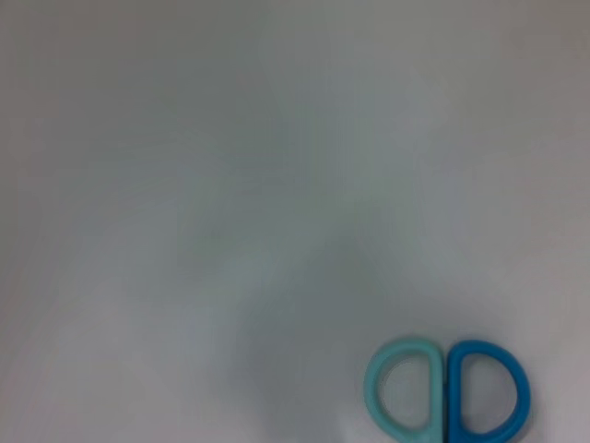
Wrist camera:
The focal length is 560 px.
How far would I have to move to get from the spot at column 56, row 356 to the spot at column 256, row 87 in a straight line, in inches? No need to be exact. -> 5 inches
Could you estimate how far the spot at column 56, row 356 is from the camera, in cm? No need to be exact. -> 20 centimetres
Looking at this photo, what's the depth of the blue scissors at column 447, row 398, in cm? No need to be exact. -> 19 centimetres
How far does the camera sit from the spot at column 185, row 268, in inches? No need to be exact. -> 8 inches
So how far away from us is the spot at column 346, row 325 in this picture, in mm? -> 197 millimetres
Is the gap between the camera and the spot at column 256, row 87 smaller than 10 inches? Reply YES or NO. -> YES
